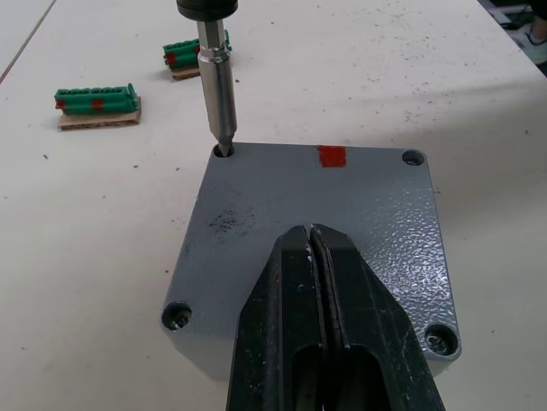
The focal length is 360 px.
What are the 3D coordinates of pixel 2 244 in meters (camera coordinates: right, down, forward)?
(-0.130, 0.019, 0.168)

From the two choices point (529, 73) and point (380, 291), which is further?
point (529, 73)

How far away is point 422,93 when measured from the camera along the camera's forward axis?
0.235 meters

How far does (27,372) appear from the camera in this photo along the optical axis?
13.3 centimetres

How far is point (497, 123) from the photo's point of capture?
0.215 m

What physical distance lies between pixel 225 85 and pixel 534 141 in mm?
193

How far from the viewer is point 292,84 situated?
0.243m

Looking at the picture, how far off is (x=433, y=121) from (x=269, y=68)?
0.385 ft

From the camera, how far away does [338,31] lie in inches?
11.29

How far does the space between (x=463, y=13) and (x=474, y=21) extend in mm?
16

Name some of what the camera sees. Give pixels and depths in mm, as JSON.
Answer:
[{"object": "grey lid", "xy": [310, 201], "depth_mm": 113}]

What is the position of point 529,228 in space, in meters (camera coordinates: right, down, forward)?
(0.122, 0.011, 0.168)

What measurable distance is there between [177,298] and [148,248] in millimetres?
81

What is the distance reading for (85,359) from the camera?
0.135 metres

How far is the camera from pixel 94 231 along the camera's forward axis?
0.172 metres

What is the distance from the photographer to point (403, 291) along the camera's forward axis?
92 mm

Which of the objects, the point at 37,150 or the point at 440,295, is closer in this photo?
the point at 440,295

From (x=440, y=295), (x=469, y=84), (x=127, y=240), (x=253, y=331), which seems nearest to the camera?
(x=253, y=331)
